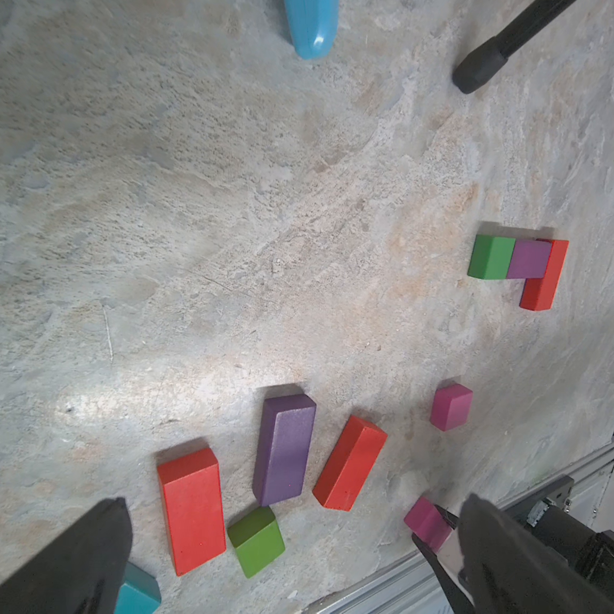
1. Looking at the image, is the green square at <493, 248> situated on the gripper's left or right?
[1] left
[2] right
[2] right
2. So is the green block at <255, 535> left of the fingers, or right of them?
[1] right
[2] left
[2] left
3. Is the teal block at <141, 592> positioned to the left or right of the gripper in this frame?
[1] left
[2] right
[1] left
